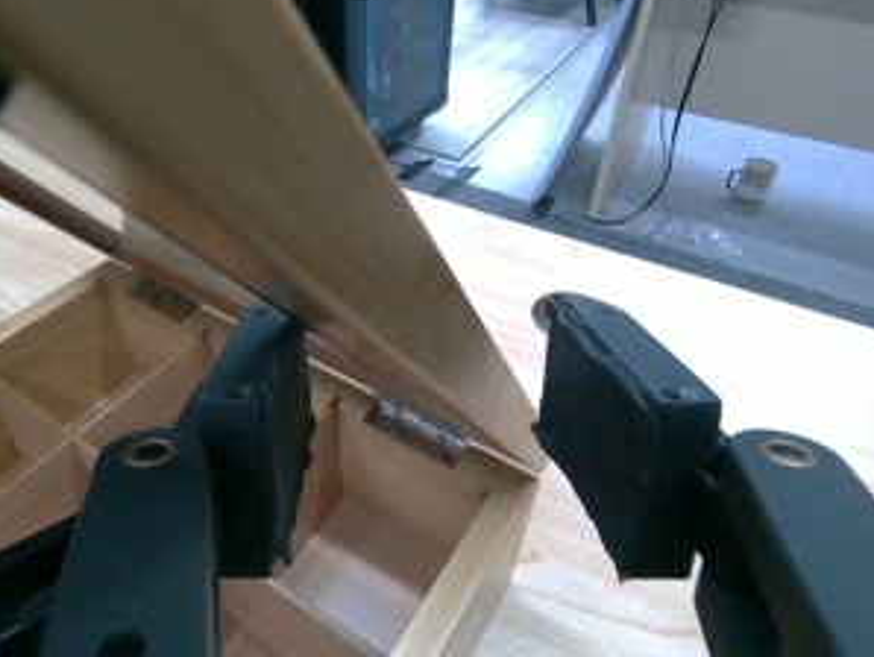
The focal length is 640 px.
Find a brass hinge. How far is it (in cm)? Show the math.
Location: (417, 432)
Opposite edges: (374, 406), (462, 454)
Span in pixels = sqrt((462 - 374)^2 + (454 - 406)^2) = 100 px
Physical span ≈ 3.7 cm
Distance = focal length * physical span / span in pixels = 640 * 3.7 / 100 = 23.7 cm
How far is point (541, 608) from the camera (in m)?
0.26
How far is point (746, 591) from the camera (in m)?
0.07
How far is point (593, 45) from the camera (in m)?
2.73
